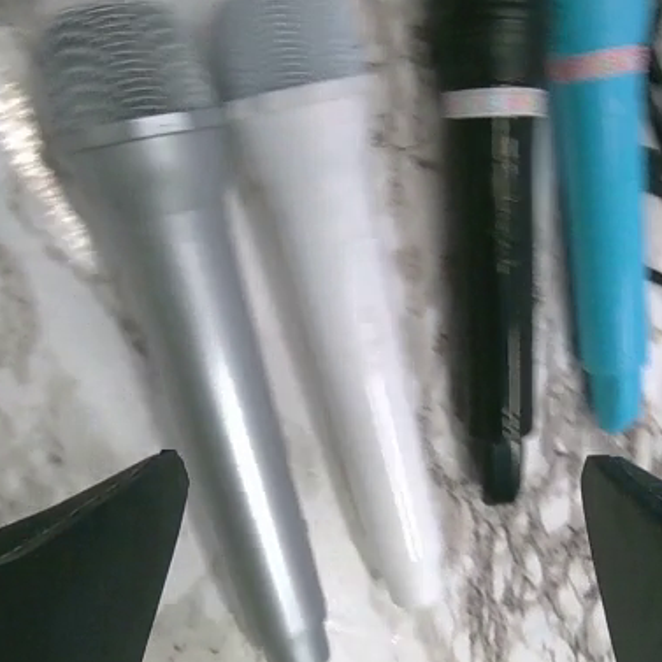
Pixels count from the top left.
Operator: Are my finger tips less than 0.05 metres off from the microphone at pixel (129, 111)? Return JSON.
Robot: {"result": false}
